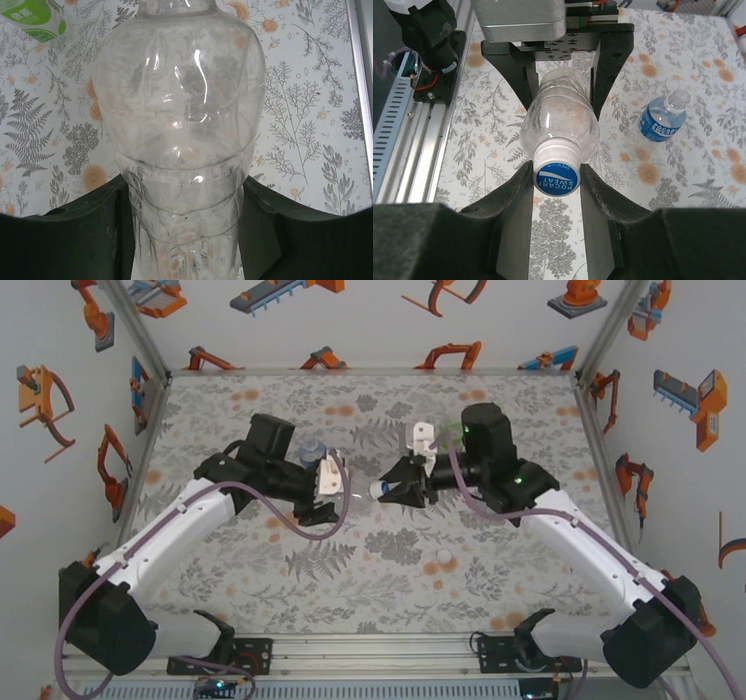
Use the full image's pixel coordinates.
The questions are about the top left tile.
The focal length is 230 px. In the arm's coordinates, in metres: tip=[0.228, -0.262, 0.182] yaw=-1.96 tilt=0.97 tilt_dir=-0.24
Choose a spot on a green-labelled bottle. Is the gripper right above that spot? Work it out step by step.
Green-labelled bottle: at (35, 17)
Spot straight below the gripper: (213, 164)
Error right in the image ≈ -0.242 m
Error up in the image ≈ 0.205 m
Image right, in the arm's axes = (cos(yaw), sin(yaw)) = (cos(-1.96), sin(-1.96)) = (-0.379, -0.925)
Image up, in the arm's axes = (-sin(yaw), cos(yaw)) = (0.925, -0.379)
Move = error right · image right + error up · image up = -0.242 · (-0.379, -0.925) + 0.205 · (0.925, -0.379) = (0.281, 0.146) m
Goal = tip + move = (0.228, -0.262) + (0.281, 0.146) = (0.509, -0.116) m
Distance to move = √(0.281² + 0.146²) = 0.317 m
Lined up (within 0.02 m)? 0.317 ≥ 0.02, so no
